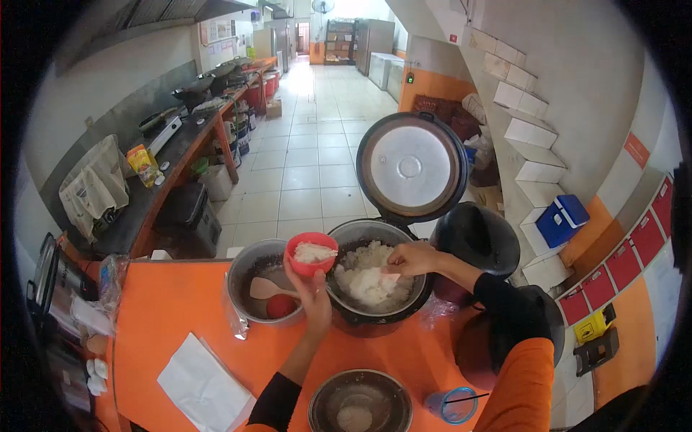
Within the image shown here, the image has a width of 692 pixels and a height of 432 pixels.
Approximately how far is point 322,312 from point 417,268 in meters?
0.190

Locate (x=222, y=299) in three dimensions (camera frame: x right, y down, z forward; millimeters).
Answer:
(-366, 233, 523)

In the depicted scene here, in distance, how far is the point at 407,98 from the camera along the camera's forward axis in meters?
3.312

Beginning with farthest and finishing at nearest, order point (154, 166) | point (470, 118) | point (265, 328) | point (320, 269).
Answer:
point (470, 118) → point (154, 166) → point (265, 328) → point (320, 269)

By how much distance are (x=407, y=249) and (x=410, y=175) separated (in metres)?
0.189

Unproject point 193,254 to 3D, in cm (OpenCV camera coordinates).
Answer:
(-128.9, 30.7, 146.4)

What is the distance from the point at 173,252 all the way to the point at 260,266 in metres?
1.434

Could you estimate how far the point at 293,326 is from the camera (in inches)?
19.94

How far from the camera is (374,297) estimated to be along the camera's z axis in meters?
0.409

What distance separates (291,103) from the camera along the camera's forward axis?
153.98 inches

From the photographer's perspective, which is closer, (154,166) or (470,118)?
(154,166)

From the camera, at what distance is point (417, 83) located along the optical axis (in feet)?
9.755

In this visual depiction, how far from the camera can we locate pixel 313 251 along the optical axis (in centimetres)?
38.4

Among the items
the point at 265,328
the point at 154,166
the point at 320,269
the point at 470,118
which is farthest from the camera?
the point at 470,118

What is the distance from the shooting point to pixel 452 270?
358mm

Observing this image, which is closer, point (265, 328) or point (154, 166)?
point (265, 328)

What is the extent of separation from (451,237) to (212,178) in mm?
2117

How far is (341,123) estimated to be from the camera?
3.313m

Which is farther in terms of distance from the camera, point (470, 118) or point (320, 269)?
point (470, 118)

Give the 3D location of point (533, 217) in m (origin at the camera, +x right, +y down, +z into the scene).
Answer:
(1.611, 0.003, 1.460)

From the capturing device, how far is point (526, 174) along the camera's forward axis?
1.411 meters

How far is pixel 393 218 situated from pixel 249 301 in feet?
1.520

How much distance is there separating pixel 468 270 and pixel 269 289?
528 millimetres
